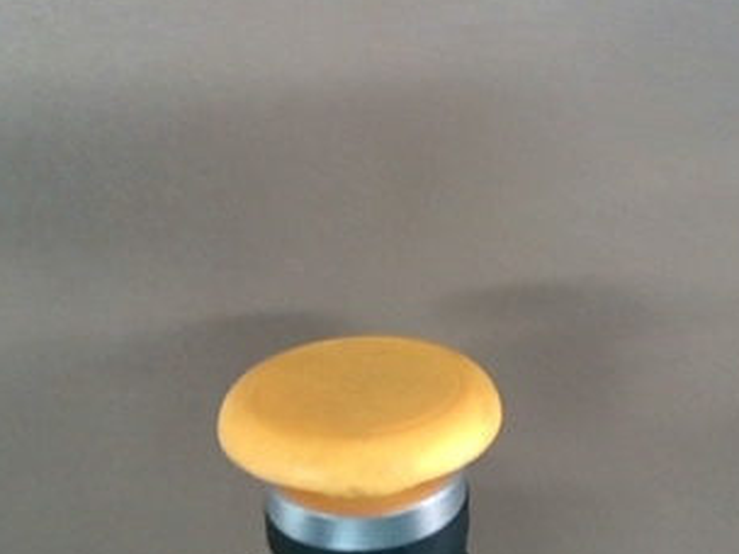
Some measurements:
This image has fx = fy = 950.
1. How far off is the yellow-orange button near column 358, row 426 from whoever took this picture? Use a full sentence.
Seen from the camera, the yellow-orange button near column 358, row 426 lies at a depth of 13.1 cm.
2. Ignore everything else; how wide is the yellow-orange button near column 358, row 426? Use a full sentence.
The physical width of the yellow-orange button near column 358, row 426 comes out to 4.0 cm.
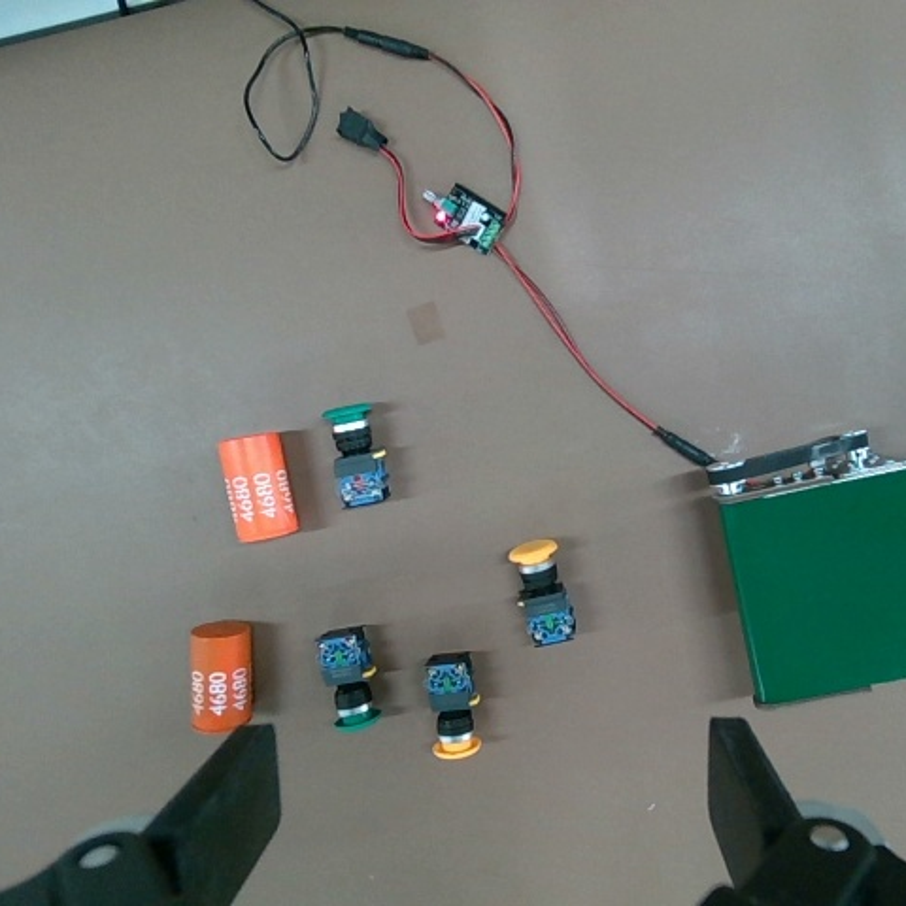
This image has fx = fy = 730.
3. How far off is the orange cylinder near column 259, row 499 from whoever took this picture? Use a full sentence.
Seen from the camera, the orange cylinder near column 259, row 499 lies at a depth of 56.0 cm.
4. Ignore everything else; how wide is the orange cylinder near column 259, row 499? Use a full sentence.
The physical width of the orange cylinder near column 259, row 499 comes out to 4.6 cm.
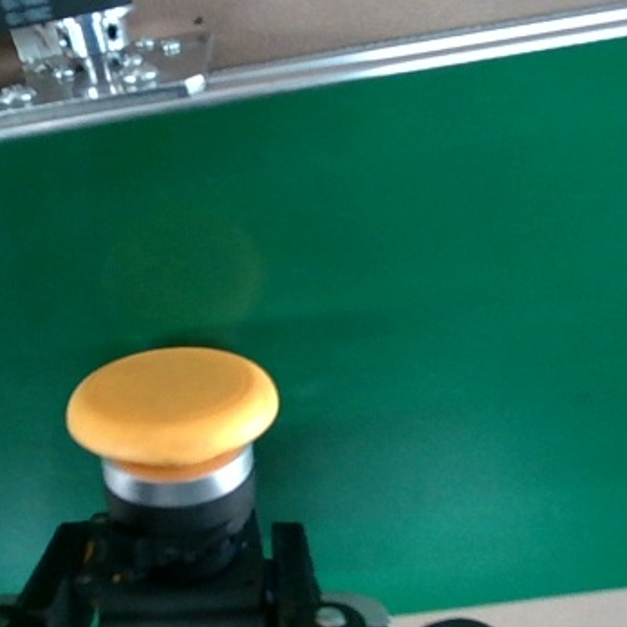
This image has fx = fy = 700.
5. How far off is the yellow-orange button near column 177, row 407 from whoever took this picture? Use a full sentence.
Seen from the camera, the yellow-orange button near column 177, row 407 lies at a depth of 13.3 cm.
